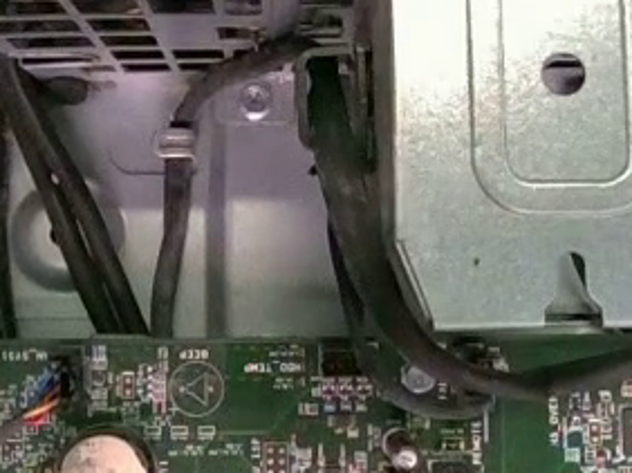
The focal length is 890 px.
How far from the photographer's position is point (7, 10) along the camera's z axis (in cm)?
15.1

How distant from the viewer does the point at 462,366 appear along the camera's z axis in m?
0.16

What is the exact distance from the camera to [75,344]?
0.20m

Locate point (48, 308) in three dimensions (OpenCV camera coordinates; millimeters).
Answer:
(-67, 18, 219)

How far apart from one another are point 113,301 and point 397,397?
0.232ft

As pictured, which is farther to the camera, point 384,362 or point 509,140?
point 384,362

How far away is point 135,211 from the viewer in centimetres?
22.1

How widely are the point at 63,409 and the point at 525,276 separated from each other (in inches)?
4.23

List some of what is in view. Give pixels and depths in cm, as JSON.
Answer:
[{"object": "metal drive cage", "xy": [534, 12], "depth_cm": 12.6}]

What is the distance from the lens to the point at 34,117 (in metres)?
0.20

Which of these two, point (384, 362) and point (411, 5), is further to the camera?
point (384, 362)

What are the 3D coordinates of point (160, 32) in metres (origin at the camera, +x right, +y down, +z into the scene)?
(-0.031, -0.040, 0.171)

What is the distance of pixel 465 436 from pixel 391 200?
3.84 inches

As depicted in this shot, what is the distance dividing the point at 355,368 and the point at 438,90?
95mm

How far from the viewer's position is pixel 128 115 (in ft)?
0.72

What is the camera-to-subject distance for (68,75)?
20.9 cm

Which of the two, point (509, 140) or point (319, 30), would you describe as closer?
point (509, 140)

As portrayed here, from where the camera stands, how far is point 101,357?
20.3cm
